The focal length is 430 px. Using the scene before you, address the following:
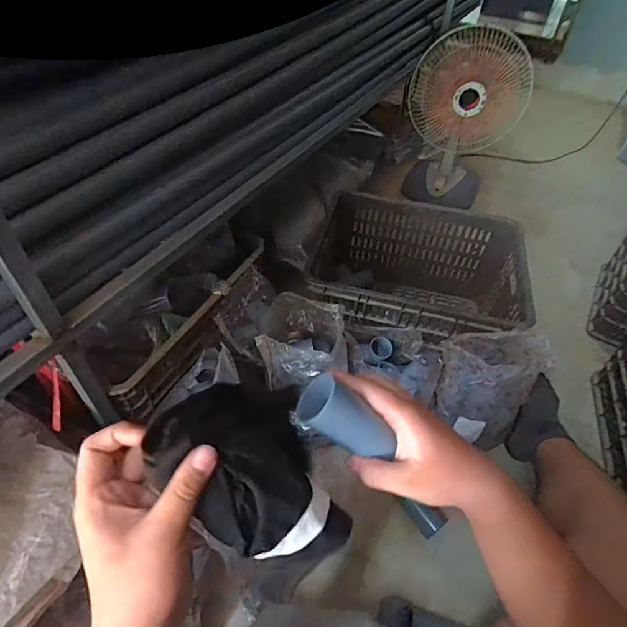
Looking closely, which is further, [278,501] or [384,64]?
[384,64]

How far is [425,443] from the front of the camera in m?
0.369

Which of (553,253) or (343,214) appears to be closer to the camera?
(343,214)

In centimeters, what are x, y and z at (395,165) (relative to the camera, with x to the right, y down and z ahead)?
(35.3, -63.5, 182.3)

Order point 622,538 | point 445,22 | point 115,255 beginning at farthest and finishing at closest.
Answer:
point 445,22
point 115,255
point 622,538

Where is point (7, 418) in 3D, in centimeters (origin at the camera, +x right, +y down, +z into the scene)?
(-53.3, 18.3, 74.0)

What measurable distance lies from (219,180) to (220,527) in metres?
0.610

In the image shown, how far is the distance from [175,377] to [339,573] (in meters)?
0.460

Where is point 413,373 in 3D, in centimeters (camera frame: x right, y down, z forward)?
(18.5, 11.1, 79.0)

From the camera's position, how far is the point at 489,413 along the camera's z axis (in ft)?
2.621

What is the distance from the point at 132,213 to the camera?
64.3 centimetres

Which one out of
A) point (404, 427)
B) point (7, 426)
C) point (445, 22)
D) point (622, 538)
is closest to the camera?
point (404, 427)

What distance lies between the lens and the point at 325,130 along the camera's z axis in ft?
3.294

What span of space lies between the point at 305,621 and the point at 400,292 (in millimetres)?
851

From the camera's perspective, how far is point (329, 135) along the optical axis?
103.8 centimetres

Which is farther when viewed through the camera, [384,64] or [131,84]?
[384,64]

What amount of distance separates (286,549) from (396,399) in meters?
0.151

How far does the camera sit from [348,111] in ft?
3.586

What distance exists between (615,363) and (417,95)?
1.038 metres

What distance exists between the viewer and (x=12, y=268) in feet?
1.470

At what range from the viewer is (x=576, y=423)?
935 millimetres

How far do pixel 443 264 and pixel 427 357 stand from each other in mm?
416

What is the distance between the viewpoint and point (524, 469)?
34.99 inches
